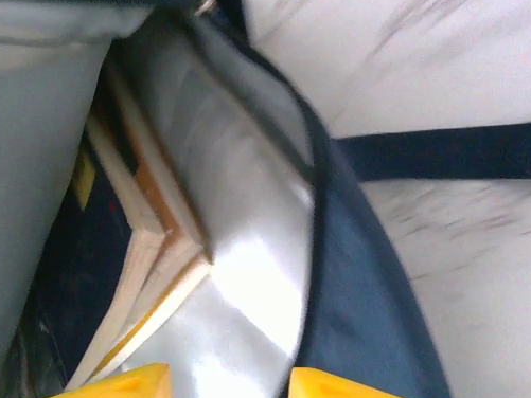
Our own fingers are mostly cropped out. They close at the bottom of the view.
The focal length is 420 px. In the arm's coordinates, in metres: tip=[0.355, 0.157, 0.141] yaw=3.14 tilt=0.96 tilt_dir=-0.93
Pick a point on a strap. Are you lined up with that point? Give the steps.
Strap: pixel (529, 149)
Spot straight below the gripper: (419, 368)
Gap right in the picture ≈ 0.056 m
Gap up in the picture ≈ 0.089 m
Picture right, in the arm's axes = (cos(yaw), sin(yaw)) = (cos(3.14), sin(3.14)) = (-1.000, 0.002)
Picture up, in the arm's axes = (-sin(yaw), cos(yaw)) = (-0.002, -1.000)
Move = gap right * picture right + gap up * picture up = 0.056 * (-1.000, 0.002) + 0.089 * (-0.002, -1.000) = (-0.056, -0.089) m
Goal = tip + move = (0.355, 0.157) + (-0.056, -0.089) = (0.299, 0.068) m
Distance to move = sqrt((-0.056)^2 + (-0.089)^2) = 0.105 m
Lined up (within 0.02 m)? 0.105 >= 0.02, so no
